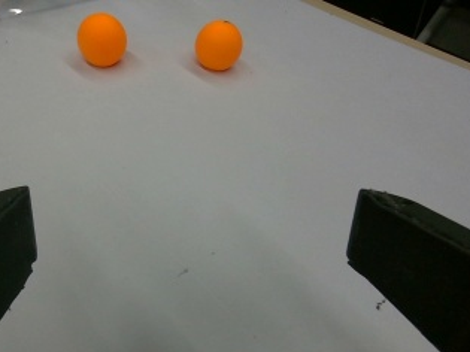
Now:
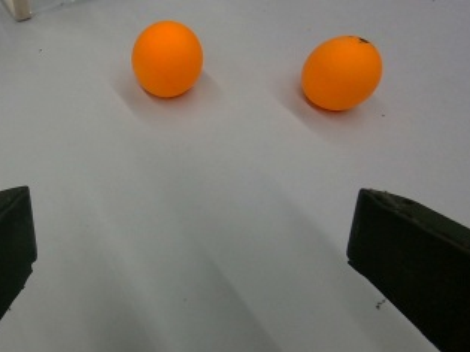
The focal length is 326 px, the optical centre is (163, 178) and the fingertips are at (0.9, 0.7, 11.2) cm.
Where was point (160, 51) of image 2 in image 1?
[97, 32]
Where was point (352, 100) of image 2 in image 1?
[229, 62]
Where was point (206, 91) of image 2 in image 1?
[132, 62]
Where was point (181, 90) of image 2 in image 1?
[115, 60]
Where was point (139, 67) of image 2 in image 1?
[83, 45]
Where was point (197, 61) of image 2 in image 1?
[124, 39]
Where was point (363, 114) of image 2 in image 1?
[238, 71]
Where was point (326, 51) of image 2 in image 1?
[207, 30]
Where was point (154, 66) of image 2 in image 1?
[94, 43]
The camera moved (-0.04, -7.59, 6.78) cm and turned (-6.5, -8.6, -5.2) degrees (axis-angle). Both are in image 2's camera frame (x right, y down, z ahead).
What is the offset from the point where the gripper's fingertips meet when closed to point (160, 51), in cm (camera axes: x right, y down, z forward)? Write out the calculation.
In image 1: (97, 32)
Lens distortion: small
Without the rotation = (97, 32) rotated by (6.5, 8.6, 5.2) degrees = (160, -16)
Parallax in y = -16 − 51 = -67 px
Pixels from centre = -16 − 178 = -194 px
Depth = (focal length × move down − pixels from centre × move ahead) / parallax = (326 × (-7.59) − (-194) × 6.78) / (-67) = (-2474.34 − (-1315.32)) / (-67) = -1159.02 / (-67) = 17.3 cm
Right of the camera = (x − centre x) × depth / focal length = (160 − 163) × 17.3 / 326 = -0.2 cm
Down from the camera = (y − centre y) × depth / focal length = (51 − 178) × 17.3 / 326 = -6.7 cm
From the fingertips = (right, down, depth) − fingertips = (-0.2, -6.7, 17.3) − (0.9, 0.7, 11.2) = (-1.1, -7.4, 6.1) cm
Between the fingers? no
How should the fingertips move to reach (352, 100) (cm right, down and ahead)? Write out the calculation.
In image 1: (229, 62)
Lens distortion: small
Without the rotation = (229, 62) rotated by (6.5, 8.6, 5.2) degrees = (300, 21)
Parallax in y = 21 − 100 = -79 px
Pixels from centre = 21 − 178 = -157 px
Depth = (focal length × move down − pixels from centre × move ahead) / parallax = (326 × (-7.59) − (-157) × 6.78) / (-79) = (-2474.34 − (-1064.46)) / (-79) = -1409.88 / (-79) = 17.8 cm
Right of the camera ≈ 10.5 cm
Down from the camera ≈ -4.3 cm
From the fingertips = (right, down, depth) − fingertips = (10.5, -4.3, 17.8) − (0.9, 0.7, 11.2) = (9.6, -5.0, 6.6) cm
Between the fingers? no
